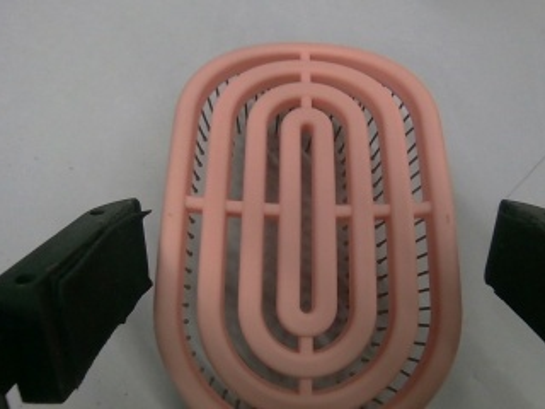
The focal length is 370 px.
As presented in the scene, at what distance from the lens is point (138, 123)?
0.455ft

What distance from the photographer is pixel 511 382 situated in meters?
0.12

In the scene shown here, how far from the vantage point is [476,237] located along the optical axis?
12.9 centimetres

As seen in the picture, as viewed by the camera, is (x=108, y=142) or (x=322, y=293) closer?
(x=322, y=293)

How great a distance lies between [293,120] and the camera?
105 mm

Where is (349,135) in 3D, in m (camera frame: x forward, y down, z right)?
(0.105, -0.020, 0.022)

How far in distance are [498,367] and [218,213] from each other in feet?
0.34

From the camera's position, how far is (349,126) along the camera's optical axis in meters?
0.10

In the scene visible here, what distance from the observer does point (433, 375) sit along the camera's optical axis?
8.7cm

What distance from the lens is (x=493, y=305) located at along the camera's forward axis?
12.3cm

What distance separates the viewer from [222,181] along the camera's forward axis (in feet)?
0.32

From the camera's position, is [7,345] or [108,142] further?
[108,142]

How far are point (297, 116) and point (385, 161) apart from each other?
0.091ft

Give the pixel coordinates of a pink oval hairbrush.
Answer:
(309, 230)

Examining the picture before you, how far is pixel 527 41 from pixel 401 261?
13.0 centimetres

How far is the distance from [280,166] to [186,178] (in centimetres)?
2.6

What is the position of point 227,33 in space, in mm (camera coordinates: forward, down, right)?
(151, -70, -18)
